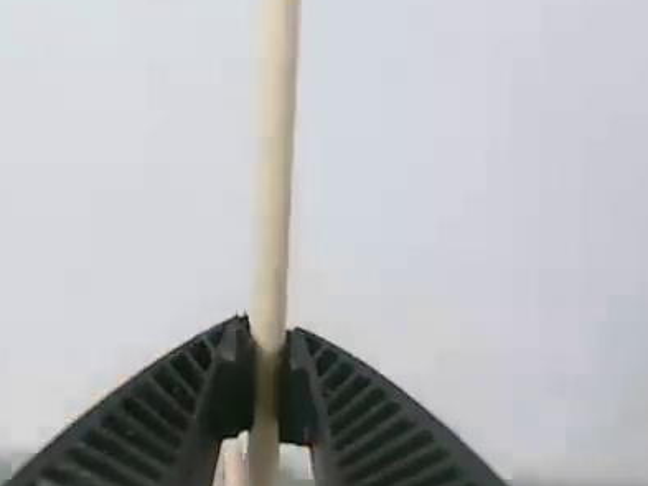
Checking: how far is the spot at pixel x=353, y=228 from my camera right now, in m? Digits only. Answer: 0.454
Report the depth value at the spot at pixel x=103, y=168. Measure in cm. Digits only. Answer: 46.8
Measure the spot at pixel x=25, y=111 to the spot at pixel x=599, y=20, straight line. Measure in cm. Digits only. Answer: 33.6
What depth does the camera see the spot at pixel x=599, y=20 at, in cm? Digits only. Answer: 36.3
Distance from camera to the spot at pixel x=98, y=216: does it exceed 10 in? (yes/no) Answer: Yes
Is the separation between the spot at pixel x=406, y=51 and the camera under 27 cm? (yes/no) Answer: No
